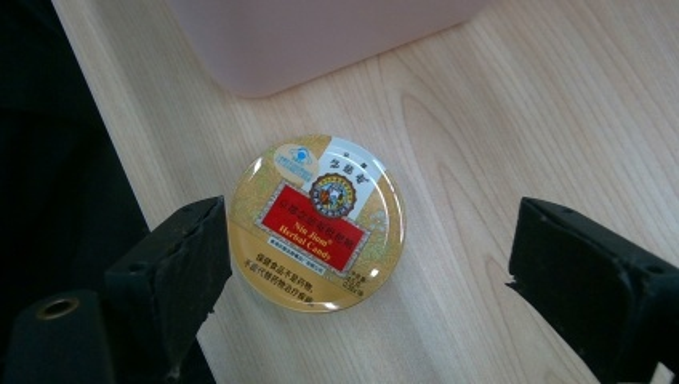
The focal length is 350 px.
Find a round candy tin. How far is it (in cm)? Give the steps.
Pixel: (317, 221)
Edge pixels: (288, 143), (343, 308)
Apparent size = sqrt((343 - 288)^2 + (308 - 143)^2) = 174 px
Real size: about 6.8 cm
Distance = focal length * real size / apparent size = 350 * 6.8 / 174 = 13.7 cm
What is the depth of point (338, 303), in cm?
13.2
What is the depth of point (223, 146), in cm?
15.9
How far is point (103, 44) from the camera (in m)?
0.159
